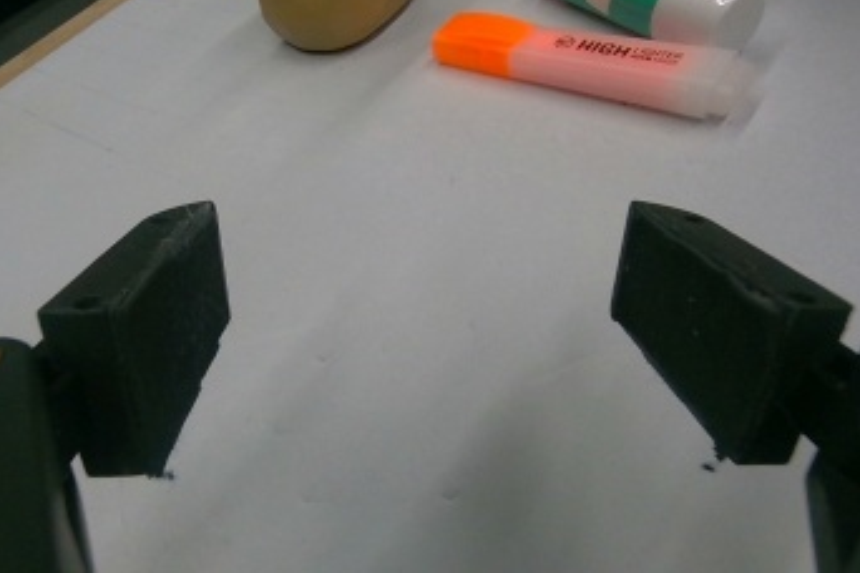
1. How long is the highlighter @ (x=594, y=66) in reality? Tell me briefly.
My estimate is 12.0 centimetres.
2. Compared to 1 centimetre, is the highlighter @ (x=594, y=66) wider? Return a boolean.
True
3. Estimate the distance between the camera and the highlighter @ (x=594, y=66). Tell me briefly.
19.4 centimetres.
